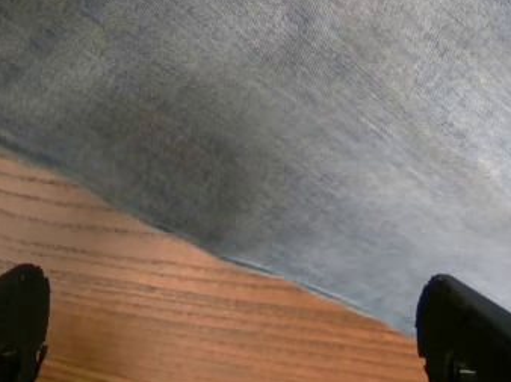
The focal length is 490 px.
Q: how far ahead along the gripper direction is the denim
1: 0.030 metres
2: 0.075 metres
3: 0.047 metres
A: 2
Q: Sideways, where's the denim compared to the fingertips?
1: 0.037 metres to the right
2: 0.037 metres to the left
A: 1
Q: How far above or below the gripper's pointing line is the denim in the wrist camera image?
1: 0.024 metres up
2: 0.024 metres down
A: 1
